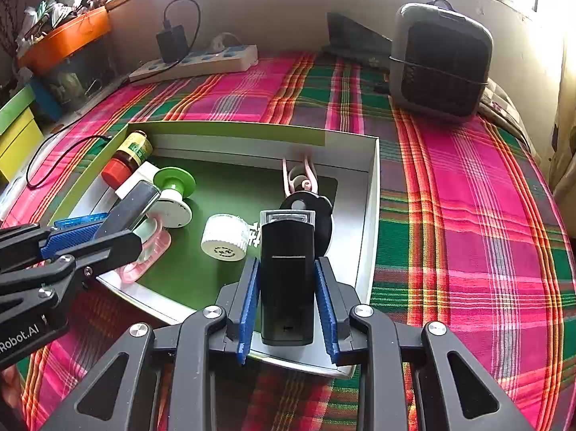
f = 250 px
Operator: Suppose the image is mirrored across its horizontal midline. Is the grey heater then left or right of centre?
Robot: Right.
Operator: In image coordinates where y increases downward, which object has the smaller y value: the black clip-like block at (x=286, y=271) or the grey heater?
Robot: The grey heater.
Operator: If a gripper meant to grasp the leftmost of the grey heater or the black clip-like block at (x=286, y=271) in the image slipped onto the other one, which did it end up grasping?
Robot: The grey heater.
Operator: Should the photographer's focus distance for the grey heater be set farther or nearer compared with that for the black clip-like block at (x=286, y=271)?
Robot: Farther.
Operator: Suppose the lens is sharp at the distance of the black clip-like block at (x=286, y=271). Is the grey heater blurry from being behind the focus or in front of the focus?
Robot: Behind the focus.
